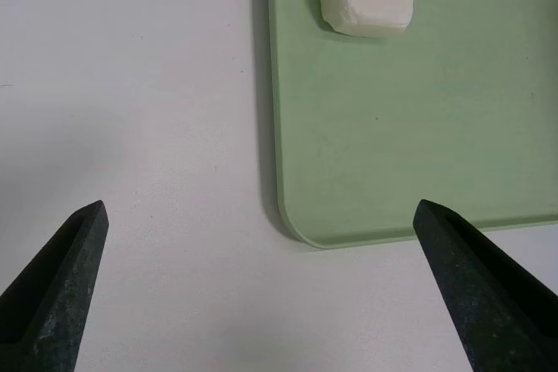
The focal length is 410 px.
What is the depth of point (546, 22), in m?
0.357
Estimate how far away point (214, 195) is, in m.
0.245
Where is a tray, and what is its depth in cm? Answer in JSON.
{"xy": [451, 113], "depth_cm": 31.6}
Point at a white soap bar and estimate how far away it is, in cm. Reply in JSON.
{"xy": [378, 20], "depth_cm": 25.3}
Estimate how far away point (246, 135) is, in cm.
25.1
